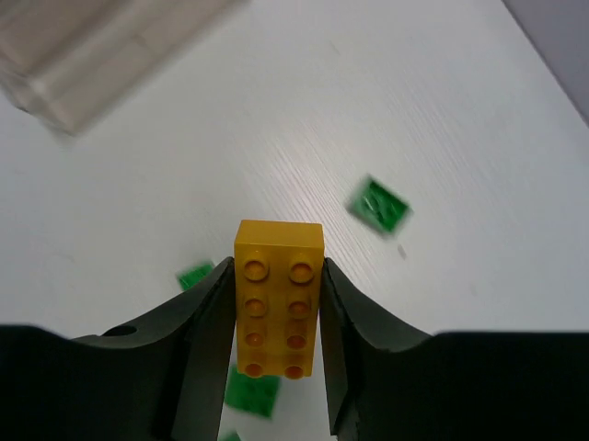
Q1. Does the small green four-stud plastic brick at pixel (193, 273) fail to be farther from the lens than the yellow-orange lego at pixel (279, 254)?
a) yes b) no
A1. b)

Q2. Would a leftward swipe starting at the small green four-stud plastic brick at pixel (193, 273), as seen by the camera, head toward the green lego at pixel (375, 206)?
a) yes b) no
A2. b)

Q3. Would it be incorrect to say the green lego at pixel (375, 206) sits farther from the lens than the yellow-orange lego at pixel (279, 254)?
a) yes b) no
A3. b)

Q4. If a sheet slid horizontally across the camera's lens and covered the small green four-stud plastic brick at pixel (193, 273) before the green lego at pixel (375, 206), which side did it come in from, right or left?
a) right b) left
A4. b)

